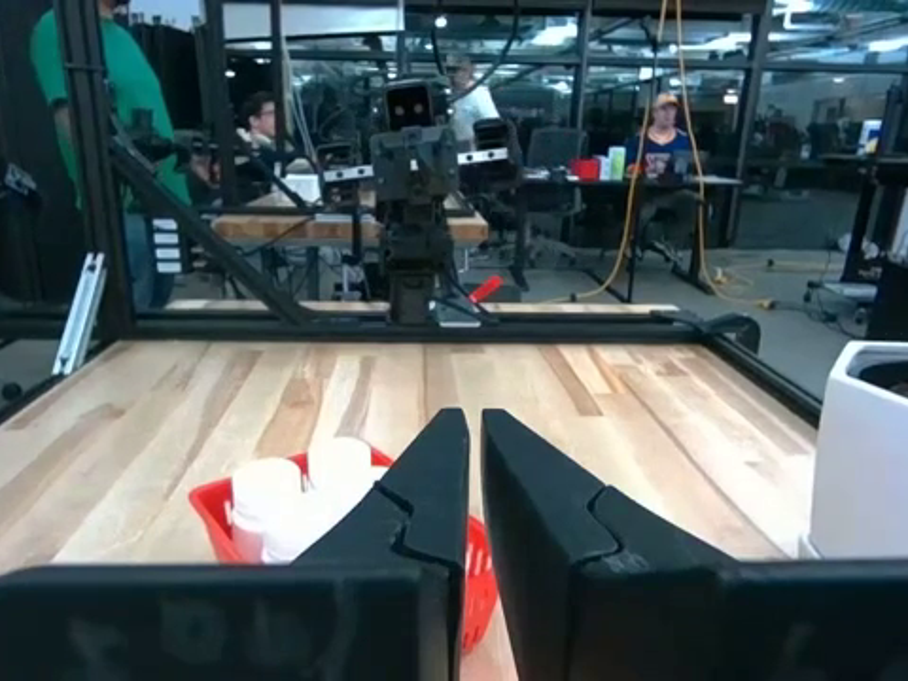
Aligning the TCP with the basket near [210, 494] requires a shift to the left.
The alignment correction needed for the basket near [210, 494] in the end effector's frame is 5in to the left and 6in down.
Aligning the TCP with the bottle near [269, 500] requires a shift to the left.
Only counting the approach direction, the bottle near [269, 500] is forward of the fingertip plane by 6in.
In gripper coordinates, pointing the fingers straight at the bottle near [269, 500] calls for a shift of 3in to the left and 5in down.
